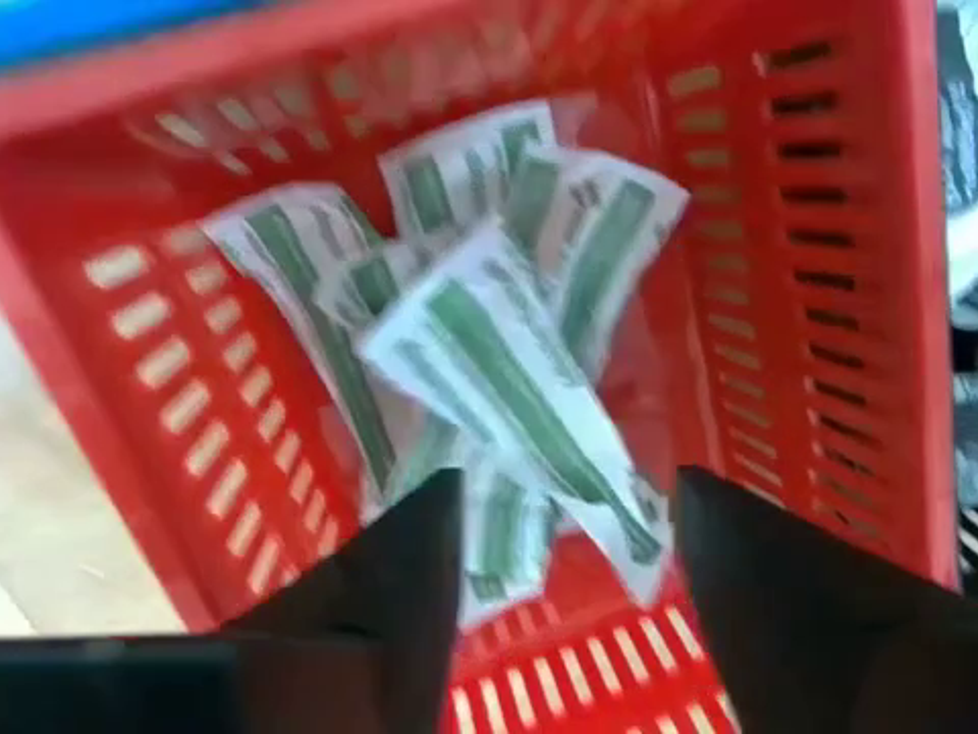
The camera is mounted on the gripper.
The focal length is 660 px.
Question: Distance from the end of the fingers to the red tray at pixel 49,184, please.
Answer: Around 8.2 cm.

